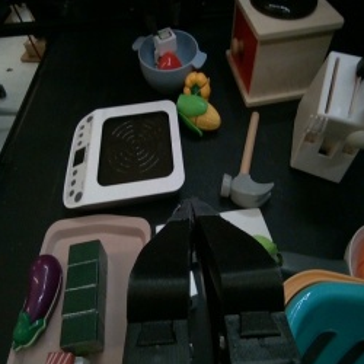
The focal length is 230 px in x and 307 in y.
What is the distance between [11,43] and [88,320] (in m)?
2.23

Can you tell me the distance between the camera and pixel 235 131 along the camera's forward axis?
426 millimetres

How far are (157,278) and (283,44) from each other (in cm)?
42.8

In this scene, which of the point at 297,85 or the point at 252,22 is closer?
the point at 252,22

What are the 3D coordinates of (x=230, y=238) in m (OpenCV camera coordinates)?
(0.020, 0.017, 0.094)

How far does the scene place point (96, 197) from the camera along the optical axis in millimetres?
315

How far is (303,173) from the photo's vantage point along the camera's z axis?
0.38 metres

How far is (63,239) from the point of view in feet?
1.05

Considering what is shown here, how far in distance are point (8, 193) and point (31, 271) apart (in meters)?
0.15

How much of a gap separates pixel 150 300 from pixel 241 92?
459mm

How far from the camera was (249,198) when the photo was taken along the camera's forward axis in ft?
1.09

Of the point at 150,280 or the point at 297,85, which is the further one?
the point at 297,85

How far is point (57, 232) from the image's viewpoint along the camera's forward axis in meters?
0.32

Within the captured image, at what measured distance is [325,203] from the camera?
347 millimetres

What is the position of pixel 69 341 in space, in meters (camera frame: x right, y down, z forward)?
(-0.111, 0.117, 0.222)

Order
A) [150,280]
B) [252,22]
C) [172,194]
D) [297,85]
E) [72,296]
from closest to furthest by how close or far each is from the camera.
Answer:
[150,280] < [72,296] < [172,194] < [252,22] < [297,85]

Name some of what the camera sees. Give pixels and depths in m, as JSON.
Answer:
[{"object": "hammer", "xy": [246, 166], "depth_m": 0.366}, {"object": "pink tray", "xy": [125, 230], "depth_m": 0.319}, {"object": "green block", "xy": [85, 297], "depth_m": 0.242}, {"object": "eggplant", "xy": [41, 284], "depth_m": 0.263}]

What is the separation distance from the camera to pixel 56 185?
0.37 metres
